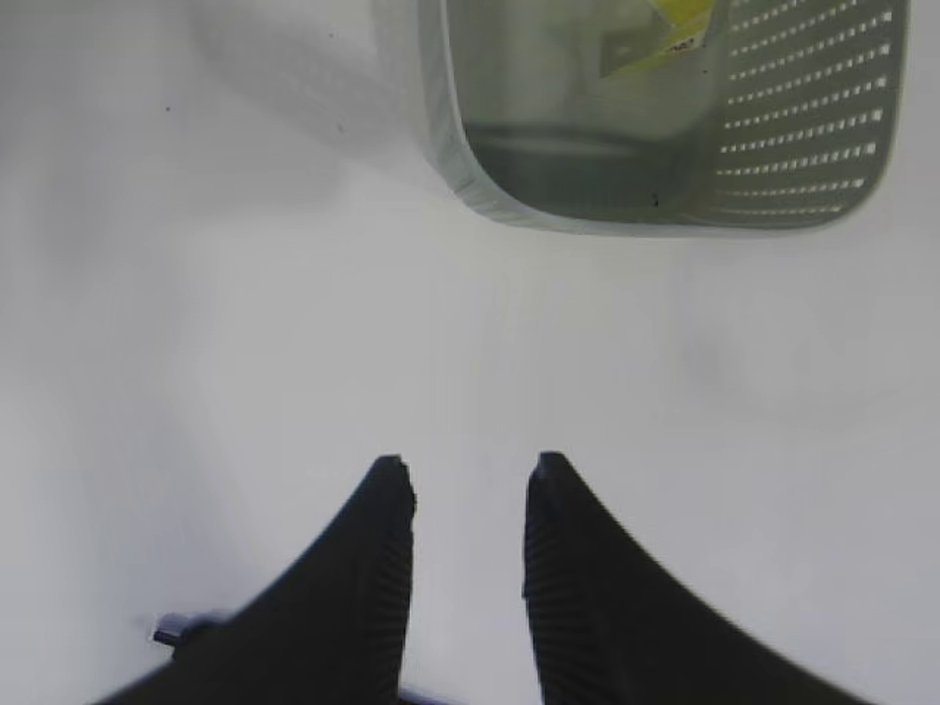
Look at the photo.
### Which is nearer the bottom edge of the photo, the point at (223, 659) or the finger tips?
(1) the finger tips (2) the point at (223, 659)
2

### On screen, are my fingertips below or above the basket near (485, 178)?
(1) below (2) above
1

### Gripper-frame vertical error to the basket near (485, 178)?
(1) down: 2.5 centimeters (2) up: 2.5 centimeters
2

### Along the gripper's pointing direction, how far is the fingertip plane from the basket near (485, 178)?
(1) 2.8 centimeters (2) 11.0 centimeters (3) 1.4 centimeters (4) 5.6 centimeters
2

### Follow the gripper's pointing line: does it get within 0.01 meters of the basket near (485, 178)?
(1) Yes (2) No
2

